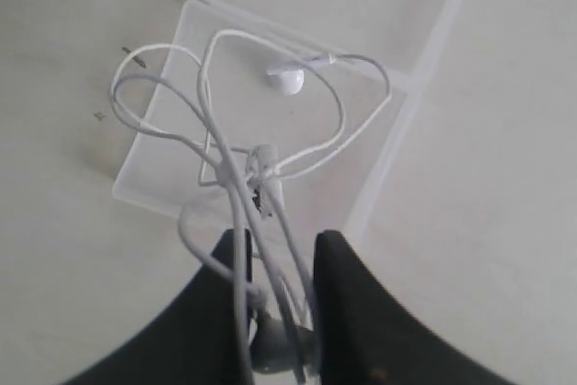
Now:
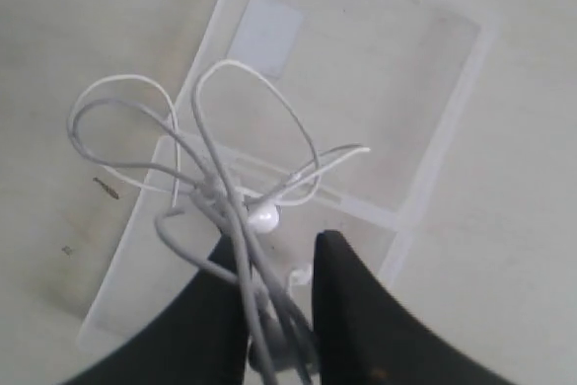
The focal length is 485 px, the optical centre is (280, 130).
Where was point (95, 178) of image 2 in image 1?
[123, 47]
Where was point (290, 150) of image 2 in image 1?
[307, 19]
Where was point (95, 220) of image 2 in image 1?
[123, 88]
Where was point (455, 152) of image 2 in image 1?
[463, 18]
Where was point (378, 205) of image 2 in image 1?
[390, 70]
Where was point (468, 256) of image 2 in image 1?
[473, 116]
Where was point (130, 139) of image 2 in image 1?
[154, 10]
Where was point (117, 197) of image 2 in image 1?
[144, 66]
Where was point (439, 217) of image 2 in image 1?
[447, 81]
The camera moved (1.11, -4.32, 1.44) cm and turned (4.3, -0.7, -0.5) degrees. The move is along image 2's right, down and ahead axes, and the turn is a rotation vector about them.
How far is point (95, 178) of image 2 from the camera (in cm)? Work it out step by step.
Match in image 1: (123, 47)
Lens distortion: small
Corrected for the turn = (123, 47) rotated by (-4.3, 0.7, 0.5) degrees = (132, 83)
Disparity in y = 83 − 178 = -95 px
Pixels from centre = 83 − 130 = -47 px
Depth = (focal length × move down − pixels from centre × move ahead) ÷ disparity = (485 × (-4.32) − (-47) × 1.44) ÷ (-95) = (-2095.2 − (-67.68)) ÷ (-95) = -2027.52 ÷ (-95) = 21.3 cm
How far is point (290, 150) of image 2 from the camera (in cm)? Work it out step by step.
Match in image 1: (307, 19)
Lens distortion: small
Corrected for the turn = (307, 19) rotated by (-4.3, 0.7, 0.5) degrees = (313, 57)
Disparity in y = 57 − 150 = -93 px
Pixels from centre = 57 − 130 = -73 px
Depth = (focal length × move down − pixels from centre × move ahead) ÷ disparity = (485 × (-4.32) − (-73) × 1.44) ÷ (-93) = (-2095.2 − (-105.12)) ÷ (-93) = -1990.08 ÷ (-93) = 21.4 cm
